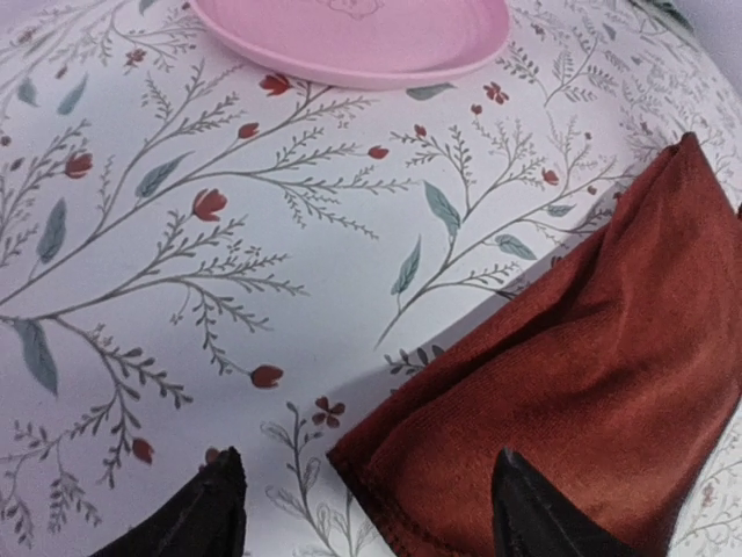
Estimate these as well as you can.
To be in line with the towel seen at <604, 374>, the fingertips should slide 10.4 cm right.
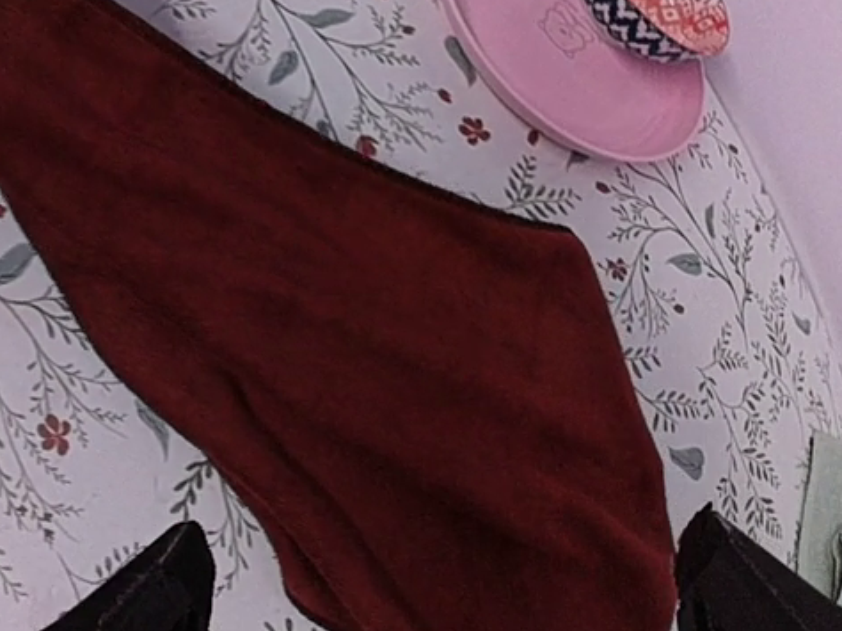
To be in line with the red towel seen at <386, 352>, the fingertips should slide 2.1 cm left.
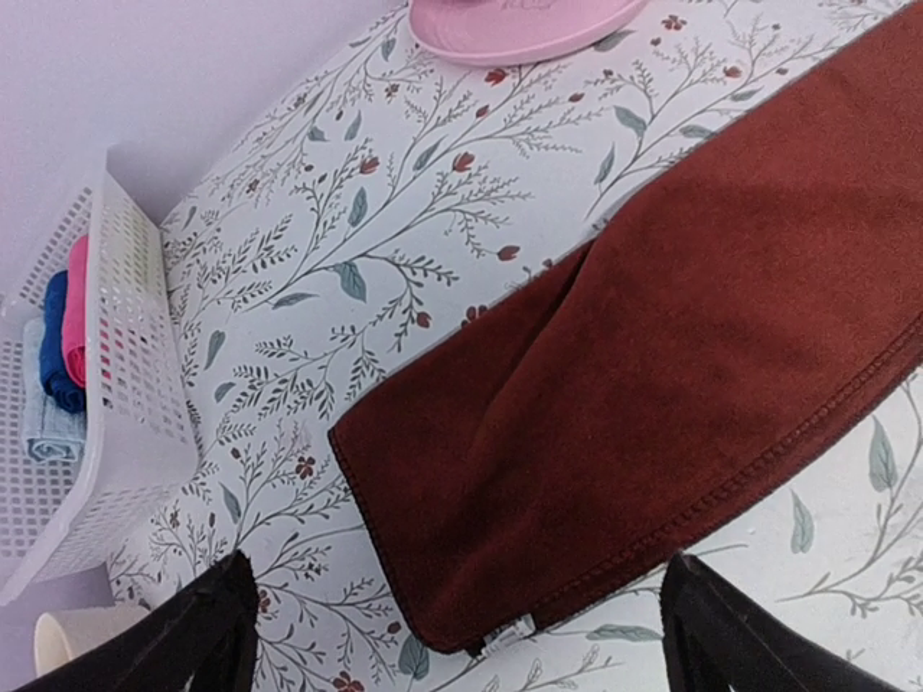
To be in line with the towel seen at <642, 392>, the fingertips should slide 7.6 cm right.
